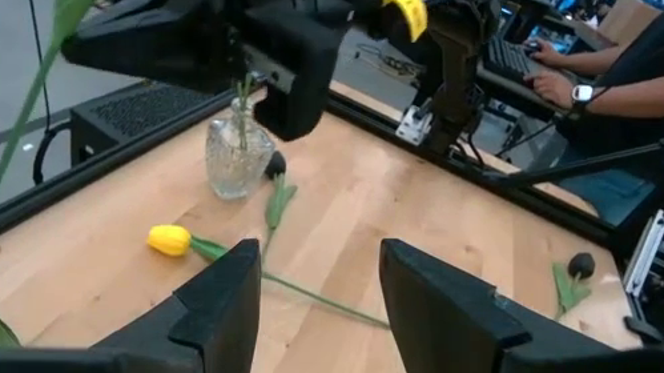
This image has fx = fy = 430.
How far is the yellow tulip beyond where the jaws currently end, along the gripper axis? 31.7 cm
where's the stem at column 52, row 52 from the tool tip, lateral vertical and depth Left by 12.2 cm; up by 4.7 cm; forward by 12.3 cm
Is the yellow tulip on the gripper's right or left side? Left
